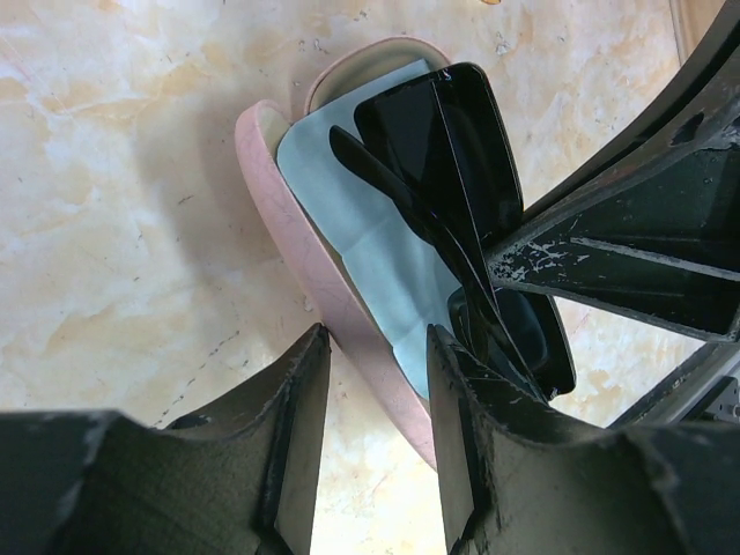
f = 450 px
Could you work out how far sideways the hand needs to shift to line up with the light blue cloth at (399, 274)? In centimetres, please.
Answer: 0.8 centimeters right.
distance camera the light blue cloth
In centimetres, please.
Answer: Approx. 18.1 centimeters.
